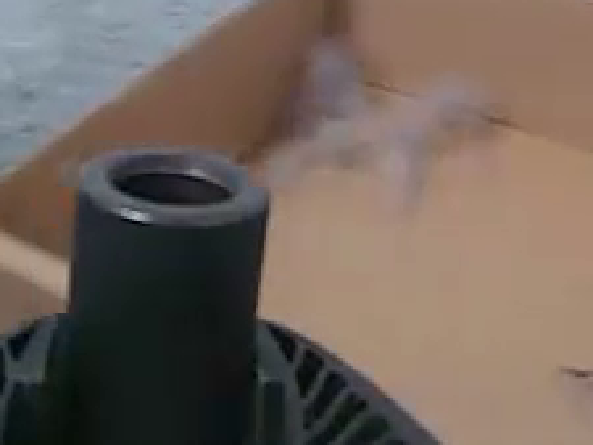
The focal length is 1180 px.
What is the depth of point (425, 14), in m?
0.304
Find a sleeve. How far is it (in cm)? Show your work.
Location: (167, 264)
Opposite edges: (67, 341), (254, 356)
Size in pixels = sqrt((254 - 67)^2 + (356 - 341)^2) = 188 px
Actual size: about 1.8 cm
Depth = focal length * actual size / size in pixels = 1180 * 1.8 / 188 = 11.3 cm
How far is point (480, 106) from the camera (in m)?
0.307
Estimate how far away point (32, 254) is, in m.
0.199
